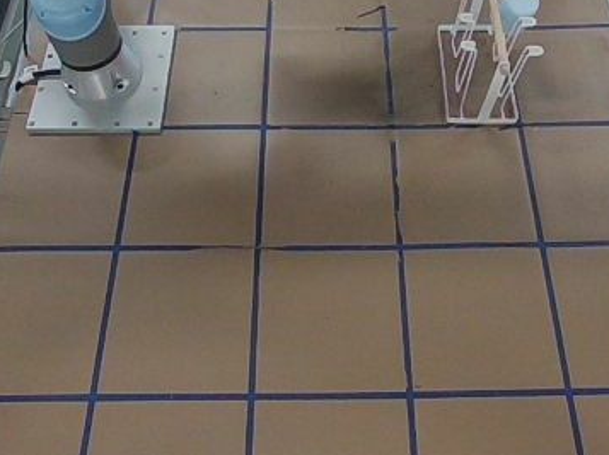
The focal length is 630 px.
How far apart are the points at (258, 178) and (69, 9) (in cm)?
42.0
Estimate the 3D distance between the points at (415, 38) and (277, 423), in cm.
77.2
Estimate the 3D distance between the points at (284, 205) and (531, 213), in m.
0.429
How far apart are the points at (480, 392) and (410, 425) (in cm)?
11.8
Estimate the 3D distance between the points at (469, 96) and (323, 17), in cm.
34.9
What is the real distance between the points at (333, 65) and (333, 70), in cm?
1.3
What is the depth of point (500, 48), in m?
1.047
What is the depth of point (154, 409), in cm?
93.7
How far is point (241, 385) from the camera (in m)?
0.953
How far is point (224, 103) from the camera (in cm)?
121.2
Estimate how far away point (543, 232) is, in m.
1.072
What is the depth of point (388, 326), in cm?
99.9
